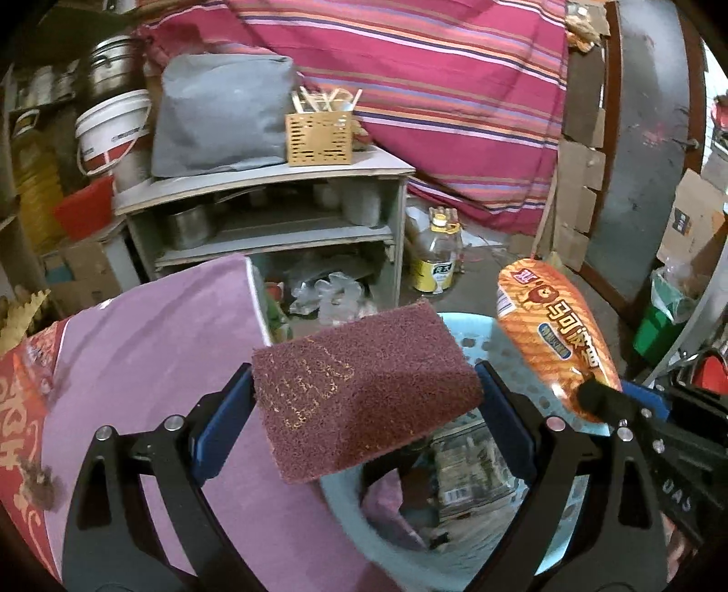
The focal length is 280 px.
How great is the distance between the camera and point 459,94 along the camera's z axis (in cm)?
82.0

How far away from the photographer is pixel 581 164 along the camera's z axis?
1.040 metres

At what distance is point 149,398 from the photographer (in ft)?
0.645

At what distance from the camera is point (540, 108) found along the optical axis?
0.889 metres

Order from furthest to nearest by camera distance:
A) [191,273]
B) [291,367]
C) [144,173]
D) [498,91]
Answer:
[498,91], [144,173], [191,273], [291,367]

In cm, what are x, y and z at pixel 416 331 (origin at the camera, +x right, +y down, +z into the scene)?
(2.2, 1.7, 11.4)

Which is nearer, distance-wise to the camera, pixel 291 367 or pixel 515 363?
pixel 291 367

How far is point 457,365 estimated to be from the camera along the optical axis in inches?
4.02

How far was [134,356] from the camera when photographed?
0.761ft

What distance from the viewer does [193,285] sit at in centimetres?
33.0

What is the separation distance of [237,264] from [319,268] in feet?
1.866

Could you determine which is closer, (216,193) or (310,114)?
(310,114)

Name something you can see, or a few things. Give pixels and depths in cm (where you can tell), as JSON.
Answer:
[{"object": "crumpled brown scrap", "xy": [41, 483]}, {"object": "basket", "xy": [501, 360], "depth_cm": 27.5}, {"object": "snack bag", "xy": [555, 337], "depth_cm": 13.6}, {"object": "purple tablecloth", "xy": [150, 346], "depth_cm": 24.6}]

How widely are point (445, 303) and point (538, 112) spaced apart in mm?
989

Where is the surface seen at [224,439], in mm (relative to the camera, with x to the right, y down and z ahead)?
(-45, 49, 74)

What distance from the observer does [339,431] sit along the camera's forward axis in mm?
87

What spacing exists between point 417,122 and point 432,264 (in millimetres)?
523

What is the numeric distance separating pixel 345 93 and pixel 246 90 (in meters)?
0.329
